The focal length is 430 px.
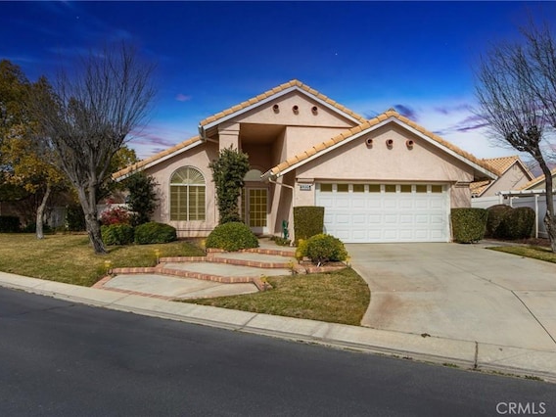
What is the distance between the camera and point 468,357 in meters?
5.41

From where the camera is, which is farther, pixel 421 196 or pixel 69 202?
pixel 69 202

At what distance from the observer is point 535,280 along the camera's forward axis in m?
8.80

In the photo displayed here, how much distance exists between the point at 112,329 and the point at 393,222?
10.9m

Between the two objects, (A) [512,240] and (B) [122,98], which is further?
(A) [512,240]

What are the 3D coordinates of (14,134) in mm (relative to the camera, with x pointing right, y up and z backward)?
(-13390, 3755, -22149)

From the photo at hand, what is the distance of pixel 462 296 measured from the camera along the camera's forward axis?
7.92 meters

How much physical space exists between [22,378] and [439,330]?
5.47m

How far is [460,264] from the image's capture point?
10.6 m

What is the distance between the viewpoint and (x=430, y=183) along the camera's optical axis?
15.5m

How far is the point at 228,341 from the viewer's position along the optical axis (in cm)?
616

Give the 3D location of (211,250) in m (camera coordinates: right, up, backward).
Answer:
(-2.10, -1.32, -13.68)

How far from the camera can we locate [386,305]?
7.54 meters

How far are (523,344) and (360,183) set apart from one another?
9.80 meters

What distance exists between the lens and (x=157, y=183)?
18.6 meters

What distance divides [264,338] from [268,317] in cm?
96

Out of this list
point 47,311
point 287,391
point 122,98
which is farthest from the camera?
point 122,98

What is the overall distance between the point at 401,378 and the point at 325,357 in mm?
1043

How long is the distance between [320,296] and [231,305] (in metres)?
1.70

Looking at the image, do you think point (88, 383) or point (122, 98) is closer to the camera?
point (88, 383)

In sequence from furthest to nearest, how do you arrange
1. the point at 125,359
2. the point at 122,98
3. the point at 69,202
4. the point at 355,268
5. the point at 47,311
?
the point at 69,202, the point at 122,98, the point at 355,268, the point at 47,311, the point at 125,359

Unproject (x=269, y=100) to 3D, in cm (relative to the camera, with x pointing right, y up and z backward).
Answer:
(-33, 438, -1730)

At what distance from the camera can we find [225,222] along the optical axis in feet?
53.0
